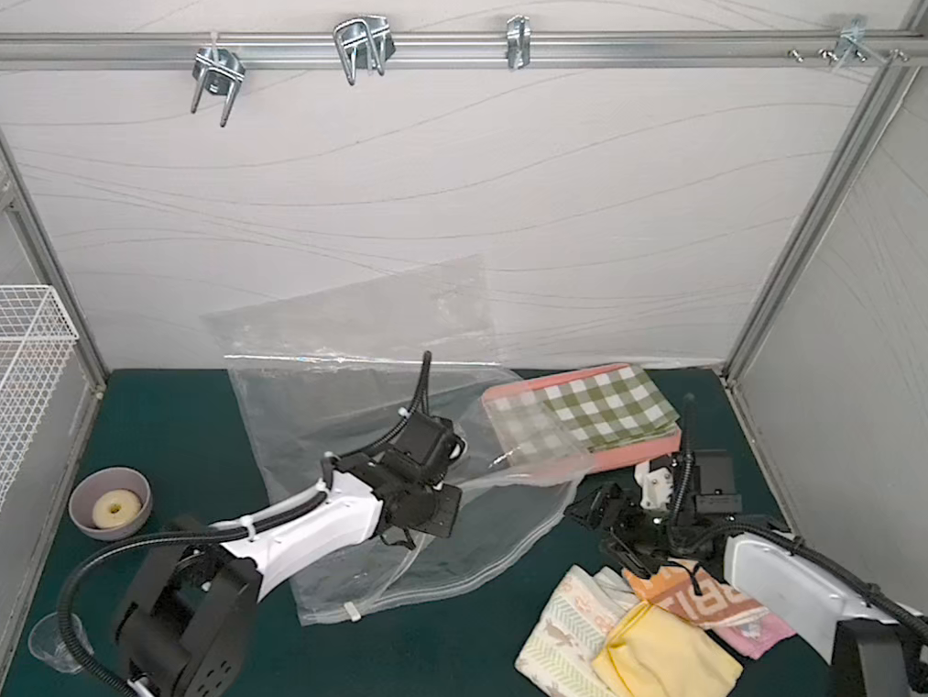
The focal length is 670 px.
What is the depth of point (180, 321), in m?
1.176
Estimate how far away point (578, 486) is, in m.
0.902
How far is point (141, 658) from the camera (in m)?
0.516
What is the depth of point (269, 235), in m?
1.063
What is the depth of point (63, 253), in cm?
106.6
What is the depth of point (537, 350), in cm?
124.6
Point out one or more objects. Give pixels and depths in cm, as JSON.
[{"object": "grey bowl", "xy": [108, 505], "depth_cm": 100.8}]
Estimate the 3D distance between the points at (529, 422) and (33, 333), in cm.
76.5
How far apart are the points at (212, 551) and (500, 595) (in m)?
0.506
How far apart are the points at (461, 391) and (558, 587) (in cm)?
39.4
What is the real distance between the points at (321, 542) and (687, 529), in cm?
38.7
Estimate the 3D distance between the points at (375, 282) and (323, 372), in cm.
20.5
